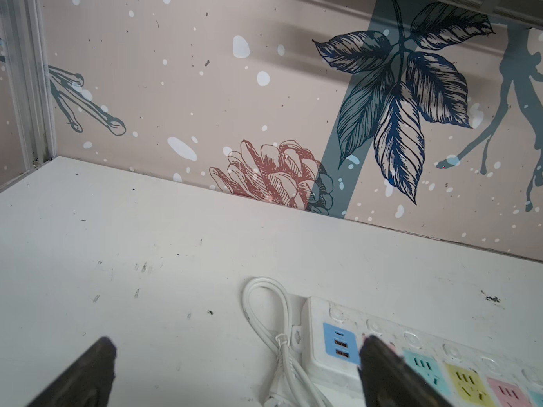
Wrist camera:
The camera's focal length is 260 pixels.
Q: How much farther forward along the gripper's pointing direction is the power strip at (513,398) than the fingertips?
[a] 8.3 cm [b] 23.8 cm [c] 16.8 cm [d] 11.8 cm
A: [a]
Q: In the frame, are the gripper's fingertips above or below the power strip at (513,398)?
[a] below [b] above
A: [b]
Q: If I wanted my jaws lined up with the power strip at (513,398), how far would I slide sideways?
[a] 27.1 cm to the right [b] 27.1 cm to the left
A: [a]
